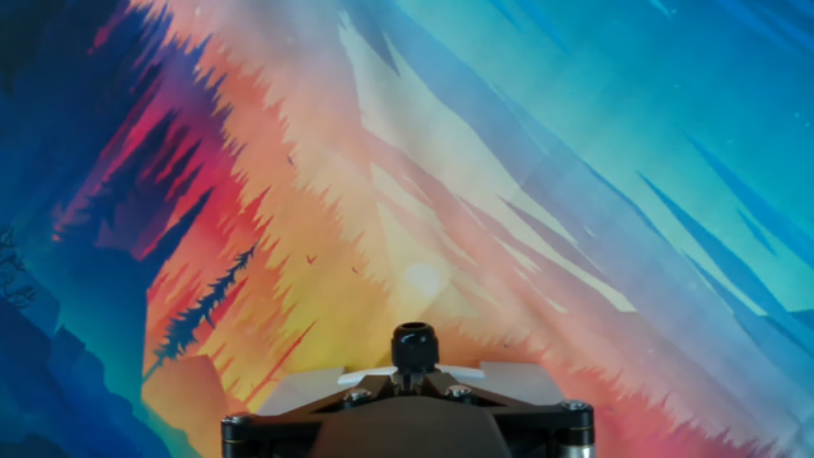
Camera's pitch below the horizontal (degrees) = 83
